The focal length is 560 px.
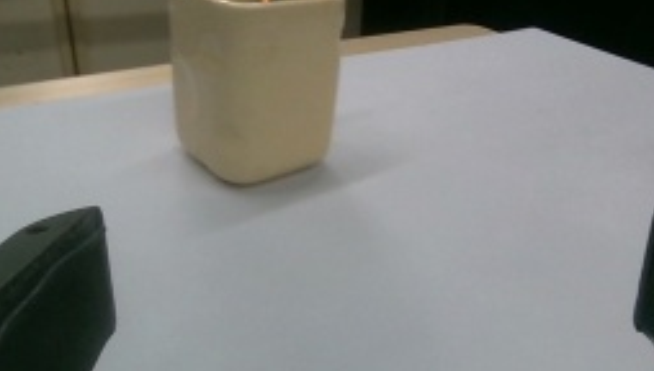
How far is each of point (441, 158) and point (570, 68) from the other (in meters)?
0.287

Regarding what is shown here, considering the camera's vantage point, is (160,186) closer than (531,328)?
No

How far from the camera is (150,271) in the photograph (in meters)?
0.266

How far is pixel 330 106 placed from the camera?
1.129 feet

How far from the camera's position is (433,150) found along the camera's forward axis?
1.325 ft

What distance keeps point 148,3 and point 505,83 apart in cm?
124.7

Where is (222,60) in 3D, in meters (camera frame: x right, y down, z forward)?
(-0.055, -0.065, 0.292)

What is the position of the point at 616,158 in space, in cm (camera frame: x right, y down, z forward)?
(21.6, -2.0, 41.9)

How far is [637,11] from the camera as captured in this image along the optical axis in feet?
3.530

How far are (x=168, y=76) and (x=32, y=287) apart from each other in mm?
499

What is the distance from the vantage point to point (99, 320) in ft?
0.272

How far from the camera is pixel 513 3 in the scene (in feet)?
4.420

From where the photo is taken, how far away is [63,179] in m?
0.328

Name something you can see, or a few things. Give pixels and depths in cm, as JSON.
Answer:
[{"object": "cup", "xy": [253, 73], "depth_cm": 29.5}]

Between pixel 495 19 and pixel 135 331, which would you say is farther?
pixel 495 19

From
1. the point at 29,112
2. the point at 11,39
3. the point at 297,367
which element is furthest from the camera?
the point at 11,39

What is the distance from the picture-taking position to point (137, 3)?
149.8 cm

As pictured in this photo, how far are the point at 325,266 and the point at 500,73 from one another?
363 millimetres
